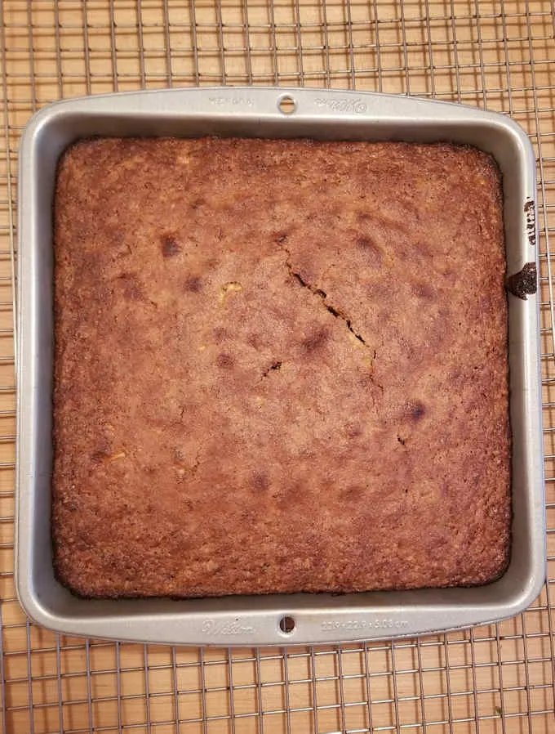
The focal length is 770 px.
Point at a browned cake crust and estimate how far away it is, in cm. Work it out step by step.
Pixel: (278, 367)
Endpoints: (56, 341), (507, 393)
Size in pixels = √((507 - 56)² + (393 - 341)²) = 454 px
Real size ≈ 22.0 cm
Distance = focal length · real size / size in pixels = 770 · 22.0 / 454 = 37.3 cm
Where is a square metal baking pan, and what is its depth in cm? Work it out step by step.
Pixel: (40, 349)
Endpoints: (248, 87), (293, 643)
Size in pixels = √((293 - 248)² + (643 - 87)²) = 558 px
Real size ≈ 26.6 cm
Distance = focal length · real size / size in pixels = 770 · 26.6 / 558 = 36.7 cm
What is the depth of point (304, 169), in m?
0.381
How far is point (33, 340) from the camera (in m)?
0.358
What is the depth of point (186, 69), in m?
0.407
